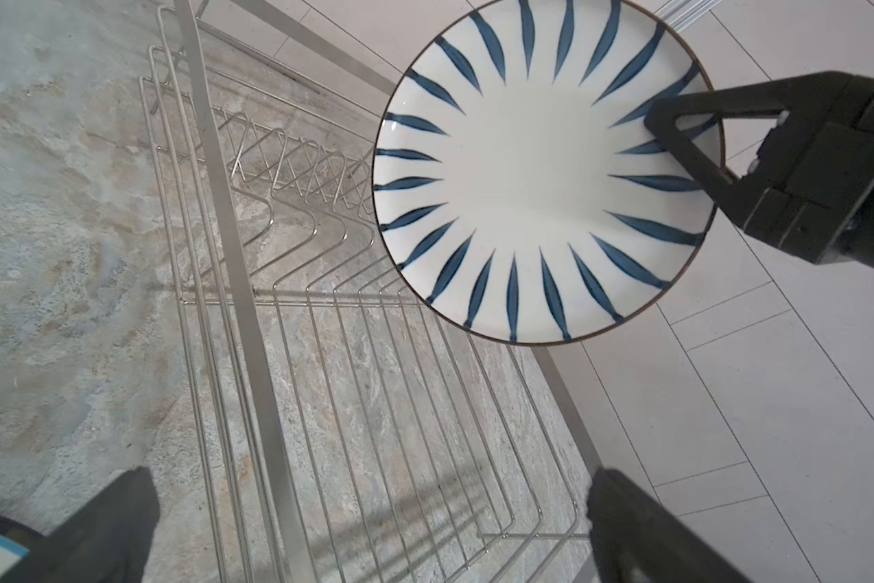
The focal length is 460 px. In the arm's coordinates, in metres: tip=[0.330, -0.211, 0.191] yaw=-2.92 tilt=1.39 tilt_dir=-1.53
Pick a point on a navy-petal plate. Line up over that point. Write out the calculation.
Navy-petal plate: at (541, 215)
Spot straight below the gripper: below the image
Error right in the image ~ 0.134 m
Error up in the image ~ 0.179 m
Image right, in the arm's axes = (cos(yaw), sin(yaw)) = (cos(-2.92), sin(-2.92)) = (-0.976, -0.220)
Image up, in the arm's axes = (-sin(yaw), cos(yaw)) = (0.220, -0.976)
Move = error right * image right + error up * image up = 0.134 * (-0.976, -0.220) + 0.179 * (0.220, -0.976) = (-0.091, -0.204) m
Target = tip + move = (0.330, -0.211) + (-0.091, -0.204) = (0.239, -0.415) m
Length of the move = sqrt((-0.091)**2 + (-0.204)**2) = 0.223 m
Lined up already (within 0.02 m)? 0.223 >= 0.02, so no
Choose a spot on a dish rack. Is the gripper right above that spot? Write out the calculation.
Dish rack: at (400, 496)
Spot straight below the gripper: below the image
Error right in the image ~ 0.210 m
Error up in the image ~ 0.102 m
Image right, in the arm's axes = (cos(yaw), sin(yaw)) = (cos(-2.92), sin(-2.92)) = (-0.976, -0.220)
Image up, in the arm's axes = (-sin(yaw), cos(yaw)) = (0.220, -0.976)
Move = error right * image right + error up * image up = 0.210 * (-0.976, -0.220) + 0.102 * (0.220, -0.976) = (-0.183, -0.146) m
Target = tip + move = (0.330, -0.211) + (-0.183, -0.146) = (0.147, -0.357) m
Length of the move = sqrt((-0.183)**2 + (-0.146)**2) = 0.234 m
Lined up (within 0.02 m)? 0.234 >= 0.02, so no
